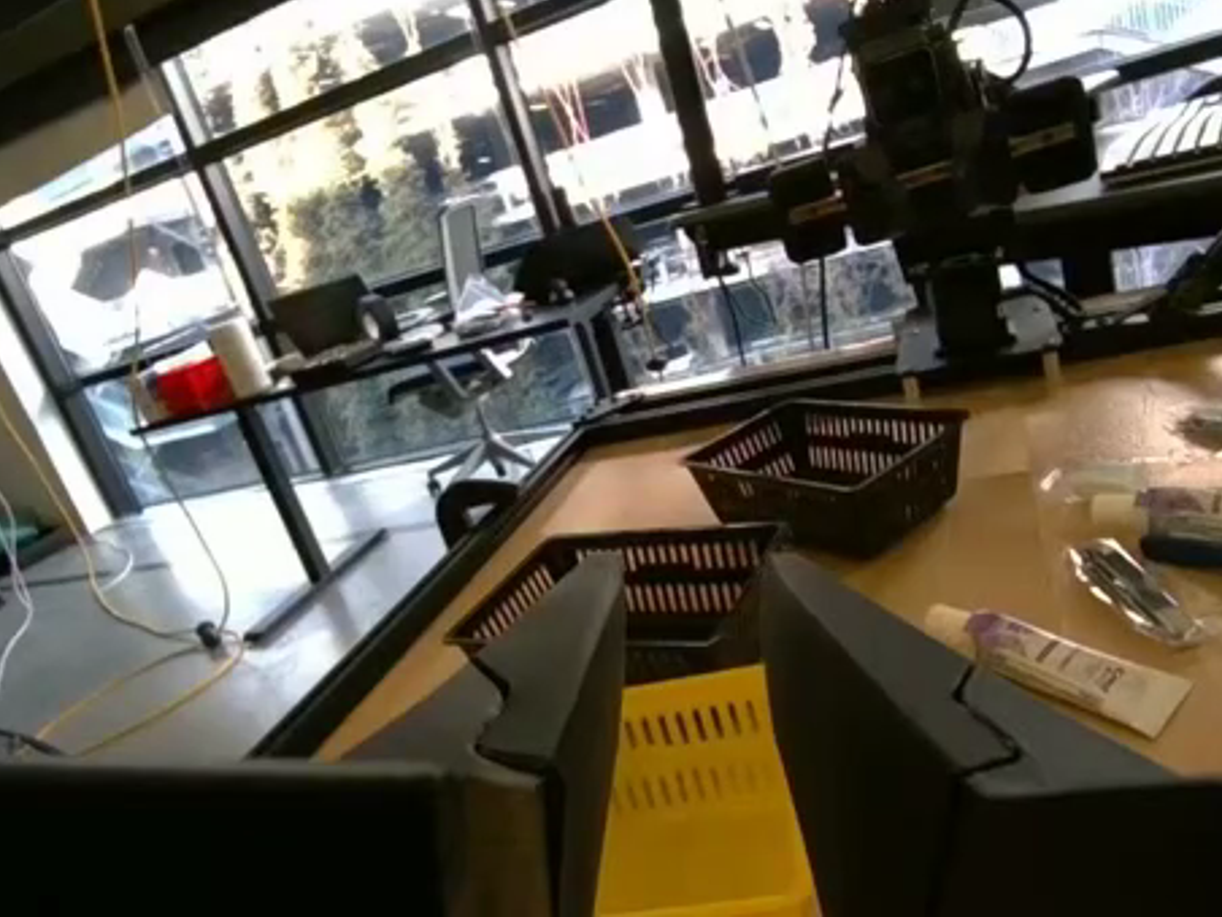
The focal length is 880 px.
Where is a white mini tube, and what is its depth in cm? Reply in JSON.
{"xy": [1107, 685], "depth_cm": 34.7}
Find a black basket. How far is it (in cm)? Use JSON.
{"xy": [885, 474], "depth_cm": 49.5}
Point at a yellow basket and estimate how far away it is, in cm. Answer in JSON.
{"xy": [704, 848], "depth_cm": 33.0}
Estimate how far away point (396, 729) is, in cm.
6.4
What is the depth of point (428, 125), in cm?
321.9
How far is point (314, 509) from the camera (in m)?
3.75
